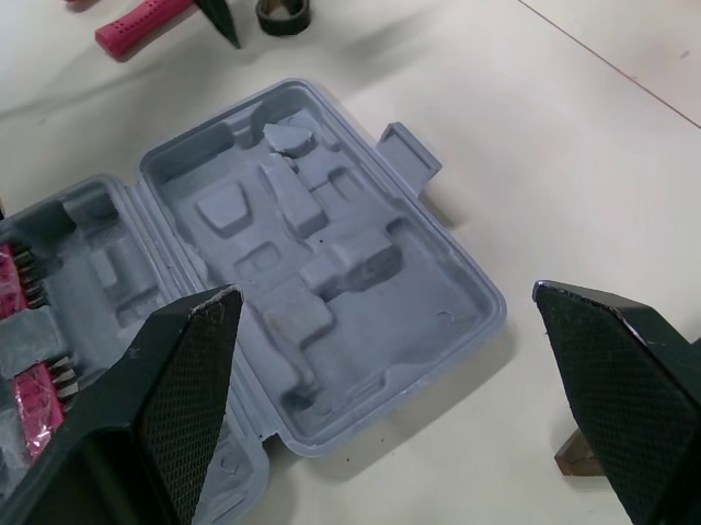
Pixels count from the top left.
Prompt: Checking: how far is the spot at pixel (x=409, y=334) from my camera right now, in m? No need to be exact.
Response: 0.22 meters

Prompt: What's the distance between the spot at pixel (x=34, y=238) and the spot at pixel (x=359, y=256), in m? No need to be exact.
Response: 0.19 meters

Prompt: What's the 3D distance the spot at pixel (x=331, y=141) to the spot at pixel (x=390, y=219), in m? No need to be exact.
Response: 0.07 meters

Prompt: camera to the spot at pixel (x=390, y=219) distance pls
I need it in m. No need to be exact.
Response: 0.25 meters

